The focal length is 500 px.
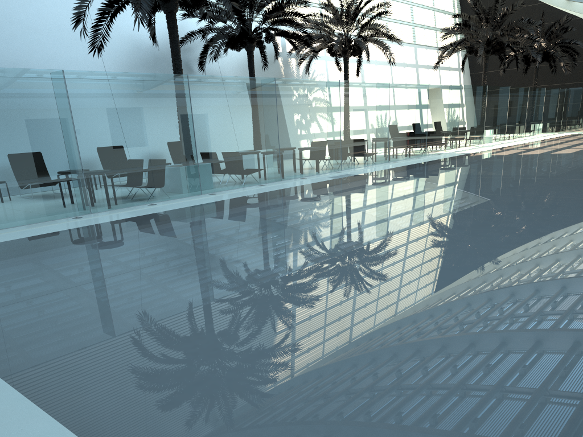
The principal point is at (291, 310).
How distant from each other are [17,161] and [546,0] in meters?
22.8

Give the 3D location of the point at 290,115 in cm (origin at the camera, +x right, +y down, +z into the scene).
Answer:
(-2, -541, 1372)

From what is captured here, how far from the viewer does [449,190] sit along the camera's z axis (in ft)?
35.1

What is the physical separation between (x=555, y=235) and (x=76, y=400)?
594cm

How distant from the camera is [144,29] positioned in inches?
685

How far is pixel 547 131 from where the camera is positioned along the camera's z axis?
30335 mm

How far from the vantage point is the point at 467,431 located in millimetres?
2528

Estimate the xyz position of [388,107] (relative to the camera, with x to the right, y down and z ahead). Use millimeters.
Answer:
(3333, -7035, 17144)

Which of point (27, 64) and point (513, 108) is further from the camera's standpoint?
point (513, 108)

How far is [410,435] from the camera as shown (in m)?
2.52

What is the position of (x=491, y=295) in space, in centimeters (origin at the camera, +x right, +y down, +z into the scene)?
(177, -14, 440)

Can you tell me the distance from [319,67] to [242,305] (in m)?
22.9

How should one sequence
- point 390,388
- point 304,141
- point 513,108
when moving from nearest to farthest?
point 390,388
point 304,141
point 513,108

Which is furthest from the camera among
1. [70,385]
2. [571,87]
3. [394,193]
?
[571,87]

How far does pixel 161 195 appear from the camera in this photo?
11178 mm

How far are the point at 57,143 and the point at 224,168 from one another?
4088 millimetres

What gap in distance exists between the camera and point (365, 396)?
114 inches

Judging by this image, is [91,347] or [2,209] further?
[2,209]

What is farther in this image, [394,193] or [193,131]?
[193,131]

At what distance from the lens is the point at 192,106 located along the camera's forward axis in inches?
446

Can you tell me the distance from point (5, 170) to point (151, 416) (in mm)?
7913

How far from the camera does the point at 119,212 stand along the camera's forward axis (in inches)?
397

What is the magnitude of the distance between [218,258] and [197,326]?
89.5 inches
